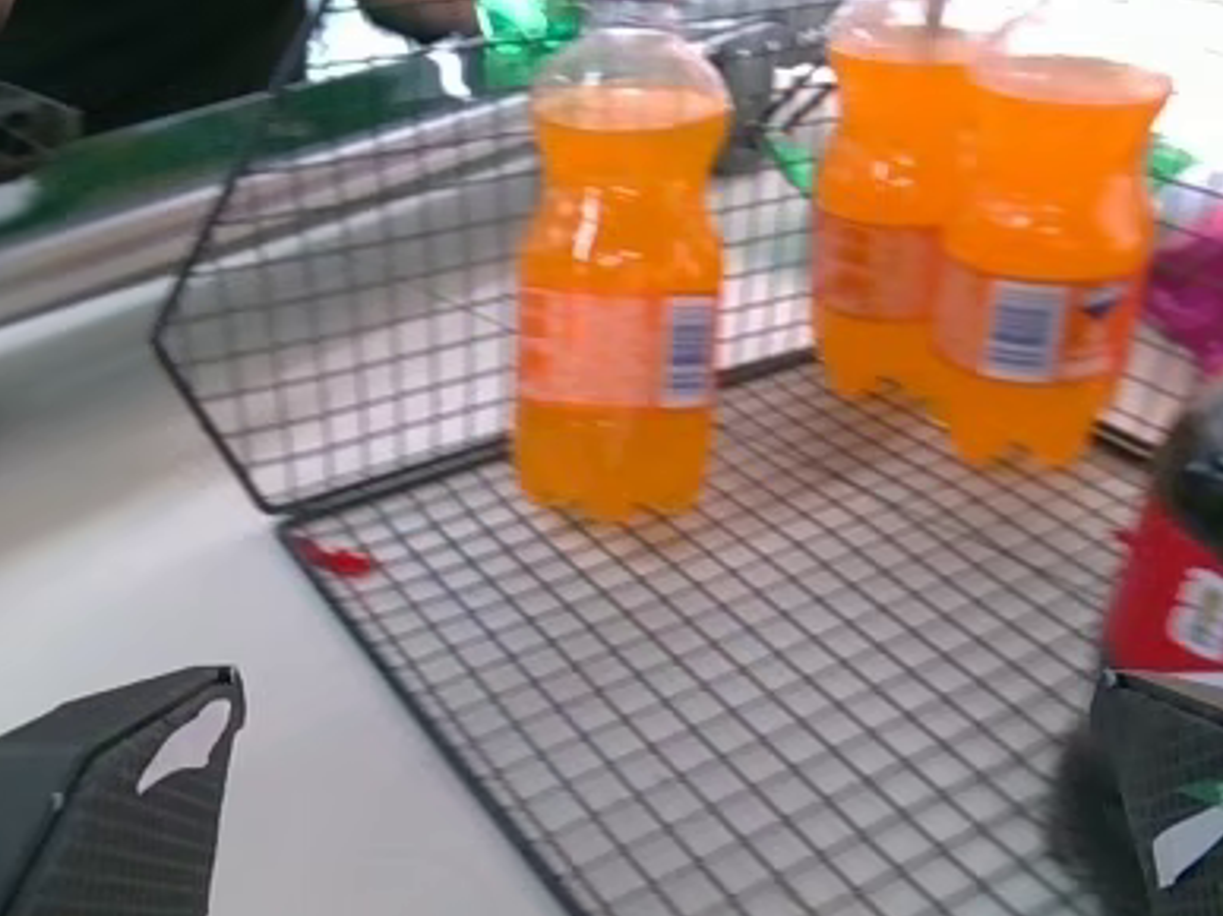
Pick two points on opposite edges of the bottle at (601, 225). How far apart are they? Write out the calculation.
Physical size ≈ 5.1 cm
Endpoints: (533, 223), (717, 231)
Size in the image = √((717 − 533)² + (231 − 223)²) = 184 px
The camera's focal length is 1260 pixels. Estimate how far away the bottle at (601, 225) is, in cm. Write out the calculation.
Depth = focal length × physical size / size in the image = 1260 × 5.1 / 184 = 34.9 cm
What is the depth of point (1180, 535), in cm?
21.2
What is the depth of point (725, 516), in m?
0.395
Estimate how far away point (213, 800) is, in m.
0.092
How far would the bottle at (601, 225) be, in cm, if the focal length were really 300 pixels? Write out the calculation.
Depth = focal length × physical size / size in the image = 300 × 5.1 / 184 = 8.3 cm
